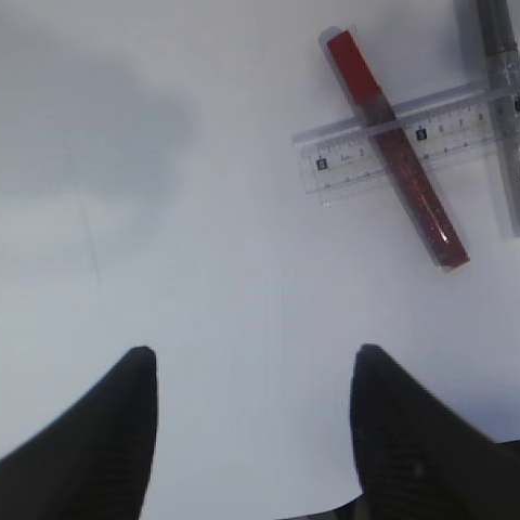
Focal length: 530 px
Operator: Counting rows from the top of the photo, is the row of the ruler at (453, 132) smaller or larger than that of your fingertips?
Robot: Smaller
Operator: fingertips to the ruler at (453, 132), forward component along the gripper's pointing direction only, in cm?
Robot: ~16.4cm
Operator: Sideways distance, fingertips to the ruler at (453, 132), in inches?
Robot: Right by 3.9in
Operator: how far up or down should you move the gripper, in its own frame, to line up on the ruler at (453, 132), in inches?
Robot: Up by 1.1in
